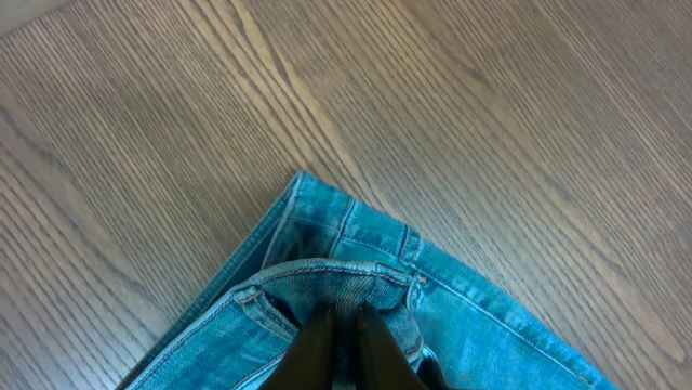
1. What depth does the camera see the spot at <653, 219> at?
The camera is separated from the spot at <653, 219> by 27.6 centimeters.
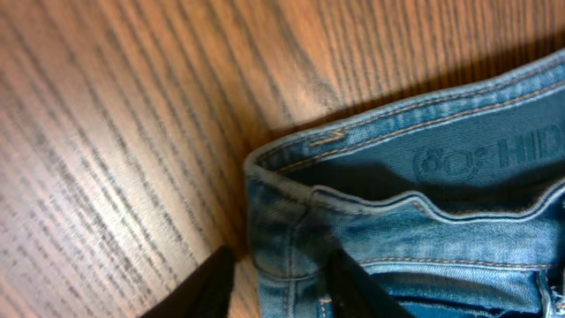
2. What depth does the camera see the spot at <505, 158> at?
The camera is separated from the spot at <505, 158> by 9.5 centimeters.
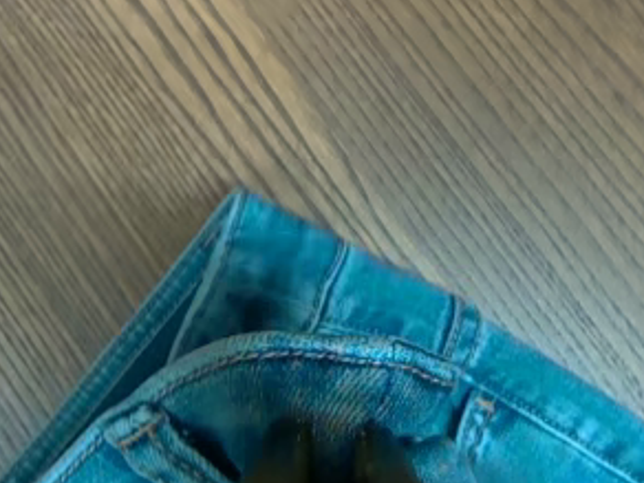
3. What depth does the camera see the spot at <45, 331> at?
The camera is separated from the spot at <45, 331> by 23.6 centimeters.
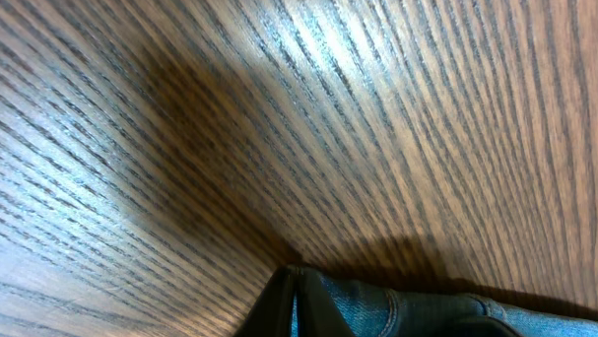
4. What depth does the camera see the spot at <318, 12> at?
The camera is separated from the spot at <318, 12> by 6.4 centimeters.
